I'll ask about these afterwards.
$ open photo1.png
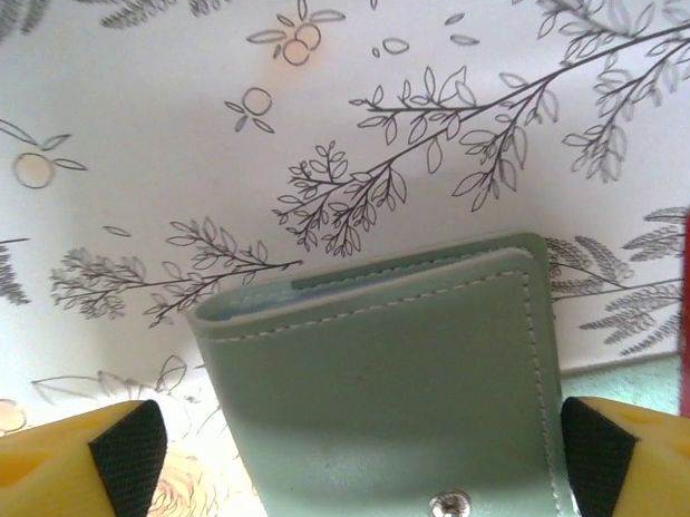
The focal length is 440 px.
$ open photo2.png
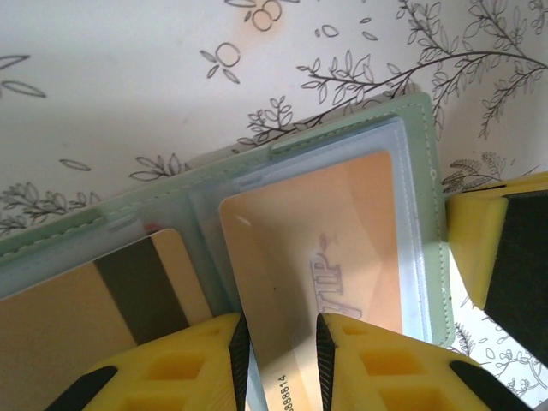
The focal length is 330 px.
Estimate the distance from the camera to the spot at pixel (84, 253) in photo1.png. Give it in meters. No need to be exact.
0.10 m from the camera.
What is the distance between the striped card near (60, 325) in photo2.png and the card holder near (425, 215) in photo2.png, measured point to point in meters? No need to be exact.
0.12 m
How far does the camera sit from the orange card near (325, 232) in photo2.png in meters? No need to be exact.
The orange card near (325, 232) in photo2.png sits about 0.10 m away.
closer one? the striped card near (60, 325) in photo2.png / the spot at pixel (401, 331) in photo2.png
The striped card near (60, 325) in photo2.png sits closer.
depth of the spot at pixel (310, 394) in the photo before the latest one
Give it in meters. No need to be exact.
It's about 0.09 m away.
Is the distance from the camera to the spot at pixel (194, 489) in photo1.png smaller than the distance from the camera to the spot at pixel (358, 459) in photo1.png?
Nope.
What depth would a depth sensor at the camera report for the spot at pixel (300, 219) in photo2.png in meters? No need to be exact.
About 0.09 m from the camera.
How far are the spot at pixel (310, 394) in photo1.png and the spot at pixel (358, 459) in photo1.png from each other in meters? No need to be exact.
About 0.02 m.
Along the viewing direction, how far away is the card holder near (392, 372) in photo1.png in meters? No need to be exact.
Estimated at 0.08 m.
